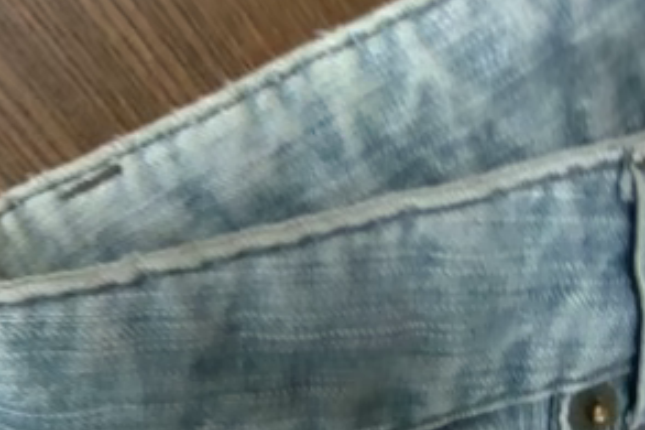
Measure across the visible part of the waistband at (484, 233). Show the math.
Real span ≈ 6.4 cm
Edge pixels: (381, 10), (558, 392)
Span in the image = √((558 − 381)² + (392 − 10)²) = 421 px
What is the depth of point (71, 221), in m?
0.11
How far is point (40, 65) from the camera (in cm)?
11.4
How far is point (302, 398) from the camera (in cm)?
9.9
